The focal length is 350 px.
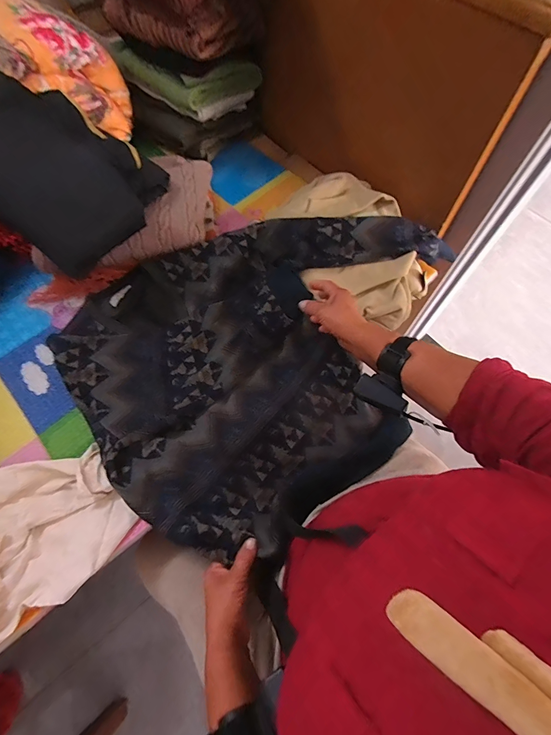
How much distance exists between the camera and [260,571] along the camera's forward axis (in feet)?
1.68

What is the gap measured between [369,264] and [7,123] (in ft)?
2.19

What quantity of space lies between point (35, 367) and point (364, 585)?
2.199 ft

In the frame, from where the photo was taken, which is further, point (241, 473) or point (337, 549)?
point (241, 473)

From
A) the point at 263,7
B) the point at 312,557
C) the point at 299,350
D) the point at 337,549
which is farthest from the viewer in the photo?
the point at 263,7

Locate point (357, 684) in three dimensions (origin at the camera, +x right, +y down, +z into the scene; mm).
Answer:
(54, 207, 231)

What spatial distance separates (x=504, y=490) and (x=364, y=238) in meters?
0.52

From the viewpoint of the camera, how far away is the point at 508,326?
1.29 metres

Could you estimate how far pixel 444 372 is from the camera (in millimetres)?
401

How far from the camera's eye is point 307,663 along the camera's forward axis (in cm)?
27.1

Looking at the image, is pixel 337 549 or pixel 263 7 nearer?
pixel 337 549

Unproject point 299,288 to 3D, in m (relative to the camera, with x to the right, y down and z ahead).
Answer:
(0.044, -0.145, 0.634)

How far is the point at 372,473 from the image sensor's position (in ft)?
1.86

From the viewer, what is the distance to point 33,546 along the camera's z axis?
0.51m

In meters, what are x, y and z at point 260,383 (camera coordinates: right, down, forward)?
(-0.028, 0.028, 0.612)

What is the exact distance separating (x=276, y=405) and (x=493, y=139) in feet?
1.82

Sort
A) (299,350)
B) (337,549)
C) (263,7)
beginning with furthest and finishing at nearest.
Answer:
(263,7)
(299,350)
(337,549)

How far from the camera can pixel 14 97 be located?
0.58m

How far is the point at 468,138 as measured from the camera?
0.58 m

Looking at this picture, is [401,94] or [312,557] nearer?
[312,557]

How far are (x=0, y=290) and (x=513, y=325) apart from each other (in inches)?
61.32

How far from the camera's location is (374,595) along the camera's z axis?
0.27 metres

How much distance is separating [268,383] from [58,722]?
1115mm
